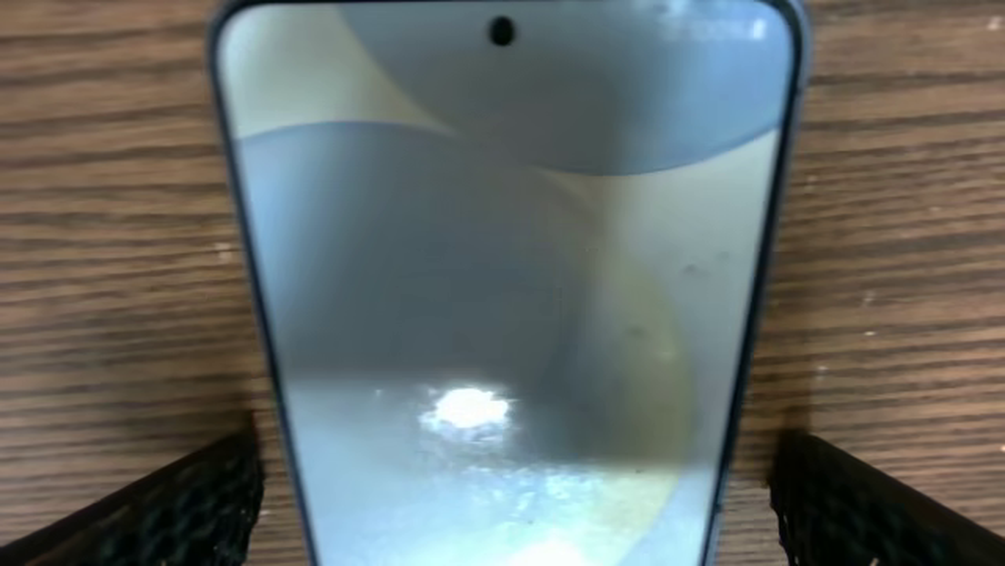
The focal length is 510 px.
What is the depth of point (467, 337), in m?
0.088
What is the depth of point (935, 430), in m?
0.094
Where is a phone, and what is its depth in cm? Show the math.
Pixel: (507, 159)
Edges: (253, 283), (763, 283)
Apparent size = 763 − 253 = 510 px
Actual size ≈ 8.4 cm
Distance = focal length × actual size ÷ apparent size = 510 × 8.4 ÷ 510 = 8.4 cm
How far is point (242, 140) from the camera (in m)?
0.075
